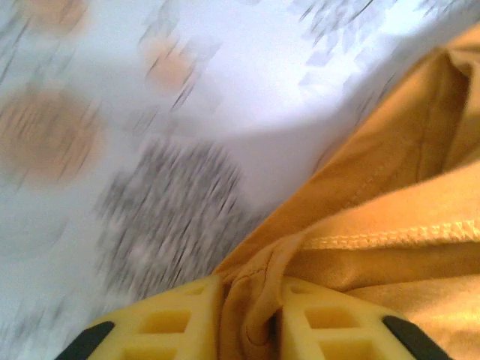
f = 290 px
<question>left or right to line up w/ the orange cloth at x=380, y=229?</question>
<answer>right</answer>
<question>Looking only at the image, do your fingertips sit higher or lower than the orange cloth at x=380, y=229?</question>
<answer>lower</answer>
